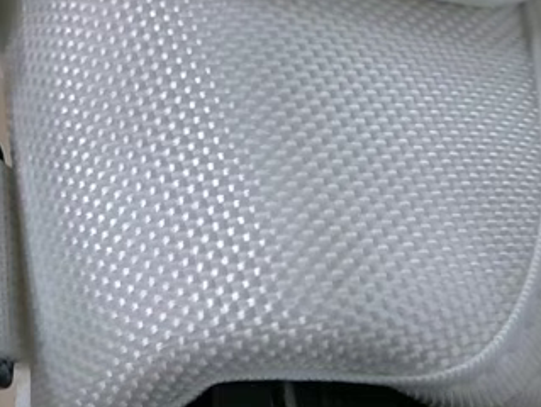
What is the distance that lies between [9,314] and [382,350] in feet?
0.138

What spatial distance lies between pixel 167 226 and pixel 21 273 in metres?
0.022

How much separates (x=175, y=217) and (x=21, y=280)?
0.023 metres

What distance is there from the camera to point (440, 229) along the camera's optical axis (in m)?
0.073

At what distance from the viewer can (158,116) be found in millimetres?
74

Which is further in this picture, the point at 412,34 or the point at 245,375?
the point at 412,34

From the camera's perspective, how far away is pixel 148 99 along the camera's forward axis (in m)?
0.075

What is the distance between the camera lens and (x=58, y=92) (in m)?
0.080

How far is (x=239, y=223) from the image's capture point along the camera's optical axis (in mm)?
67

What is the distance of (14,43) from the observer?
3.44 inches

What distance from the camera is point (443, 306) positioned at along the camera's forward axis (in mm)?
67

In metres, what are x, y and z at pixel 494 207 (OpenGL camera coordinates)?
(0.026, -0.001, -0.079)

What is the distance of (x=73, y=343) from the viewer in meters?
0.069

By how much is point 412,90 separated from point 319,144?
0.016 m

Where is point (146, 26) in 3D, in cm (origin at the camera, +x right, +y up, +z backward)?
(-1.5, 2.0, -7.9)

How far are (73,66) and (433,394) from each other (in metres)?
0.054

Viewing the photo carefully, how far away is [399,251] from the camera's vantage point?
6.9 centimetres

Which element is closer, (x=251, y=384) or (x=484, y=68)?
(x=251, y=384)

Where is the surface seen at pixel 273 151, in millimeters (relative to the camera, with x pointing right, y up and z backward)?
(0, 5, -71)

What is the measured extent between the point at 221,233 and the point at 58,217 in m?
0.021
